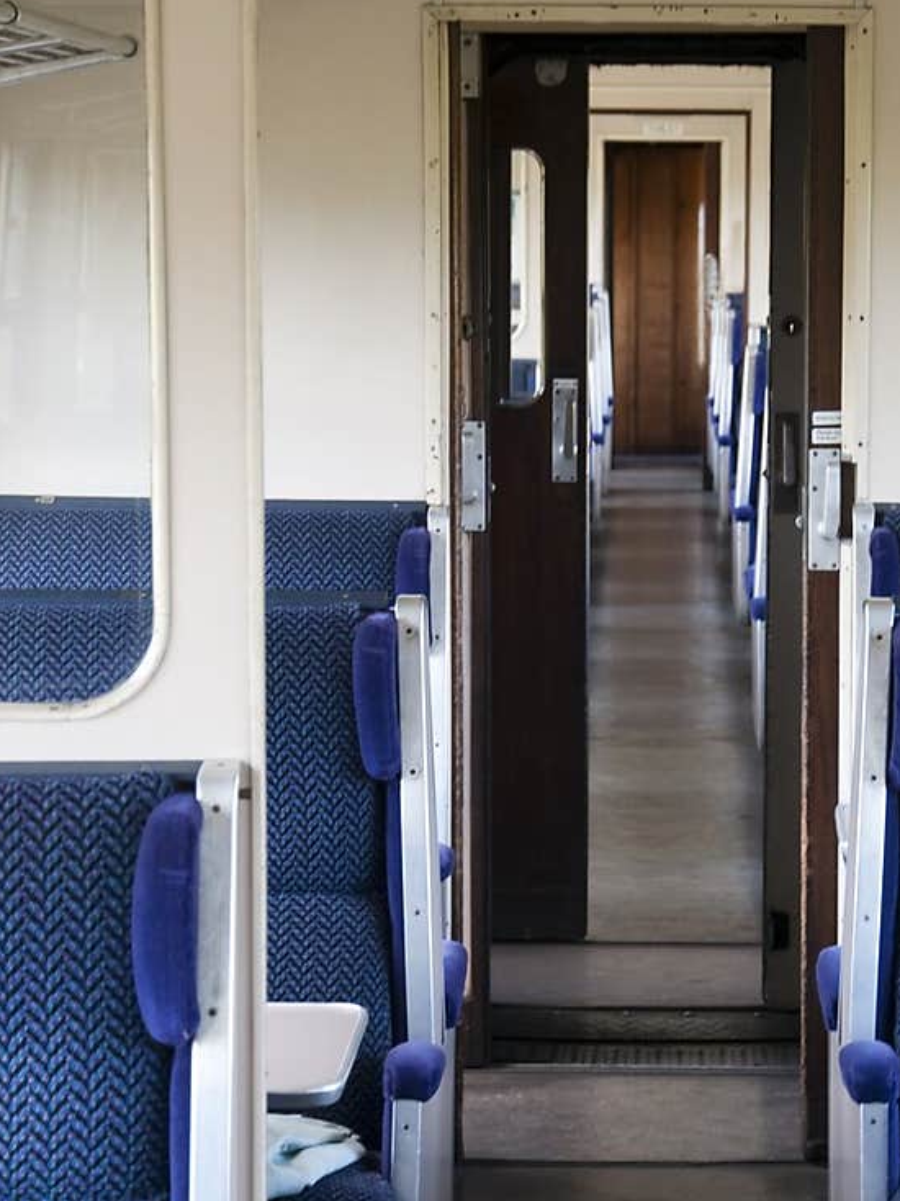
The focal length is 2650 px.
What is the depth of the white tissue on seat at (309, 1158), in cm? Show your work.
Edges: (265, 1154), (365, 1154)
Real size ≈ 13.0 cm
Size in the image = 365 - 265 = 100 px
Depth = focal length × real size / size in the image = 2650 × 13.0 / 100 = 344.5 cm
